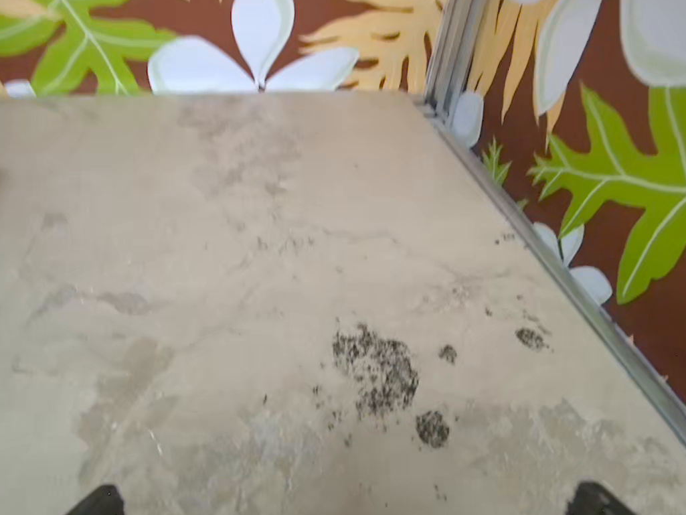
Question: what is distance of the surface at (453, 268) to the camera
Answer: 12.9 in

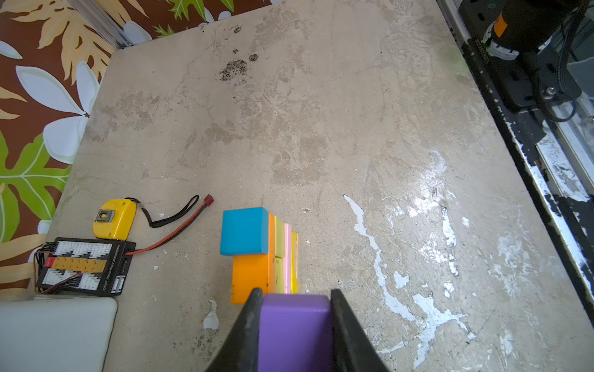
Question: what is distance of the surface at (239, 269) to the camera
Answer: 5.9 in

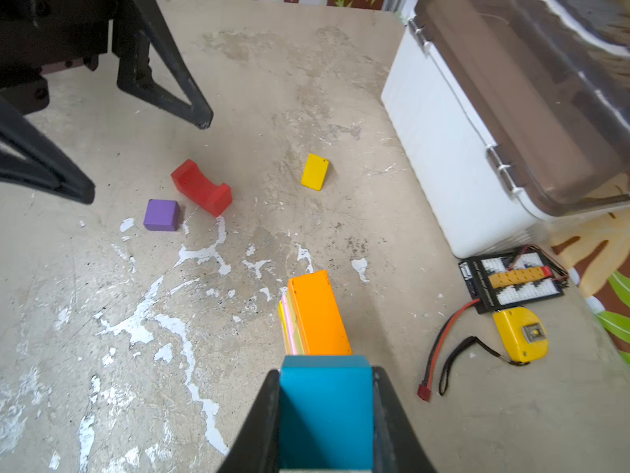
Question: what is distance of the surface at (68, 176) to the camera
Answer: 4.7 in

